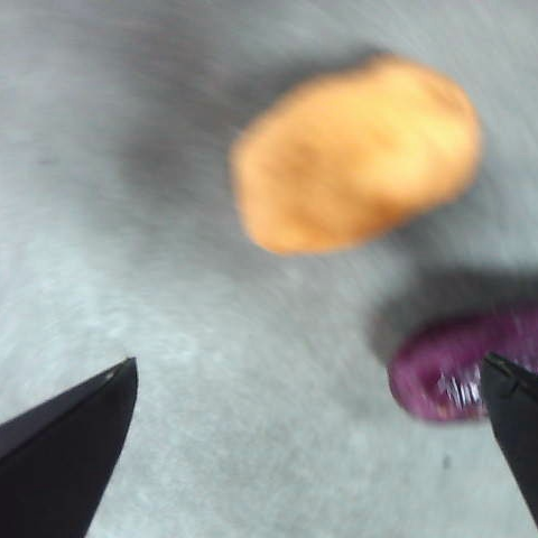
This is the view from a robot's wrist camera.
Q: sideways and vertical correction to aim the gripper at the potato?
A: Right 1.5 cm, then up 4.8 cm
Q: What's the approach-axis offset to the potato from the fingertips?
A: Approximately 6.0 cm
